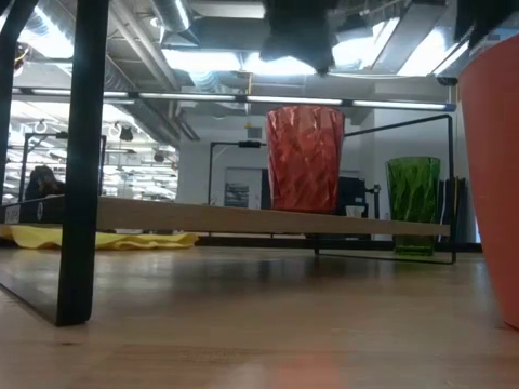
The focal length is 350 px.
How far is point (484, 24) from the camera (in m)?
0.54
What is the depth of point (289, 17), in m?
0.40
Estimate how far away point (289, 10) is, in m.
0.39
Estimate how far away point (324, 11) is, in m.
0.41
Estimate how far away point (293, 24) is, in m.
0.41
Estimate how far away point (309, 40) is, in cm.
40.7
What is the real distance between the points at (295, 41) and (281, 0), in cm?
4.9
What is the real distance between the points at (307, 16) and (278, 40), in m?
0.05
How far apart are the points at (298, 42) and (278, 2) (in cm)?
5.1
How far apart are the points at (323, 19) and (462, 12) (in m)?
0.26
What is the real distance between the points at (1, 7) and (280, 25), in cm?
33.0
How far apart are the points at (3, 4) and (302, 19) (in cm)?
35.3
